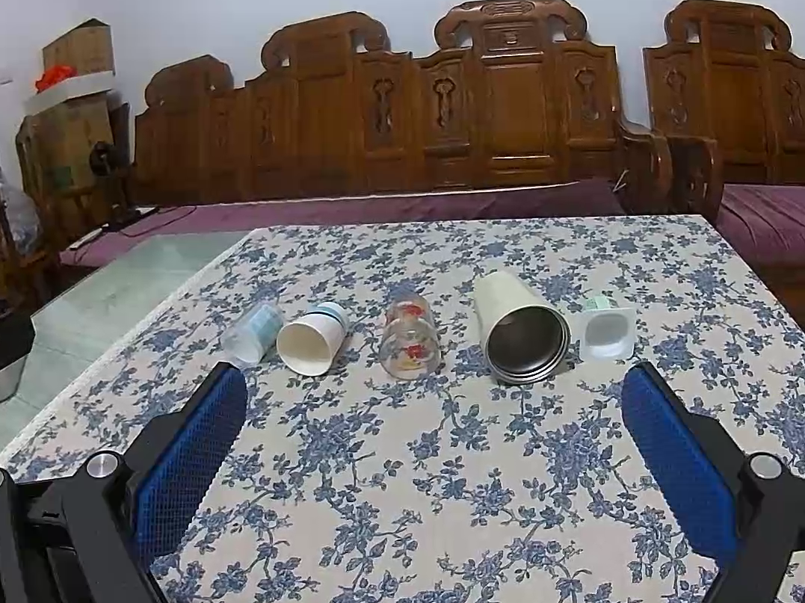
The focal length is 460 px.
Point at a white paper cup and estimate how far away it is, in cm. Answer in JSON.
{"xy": [309, 341], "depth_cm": 50.1}
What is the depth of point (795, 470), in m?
0.272
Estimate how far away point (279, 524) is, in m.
0.314
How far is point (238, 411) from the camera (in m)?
0.103
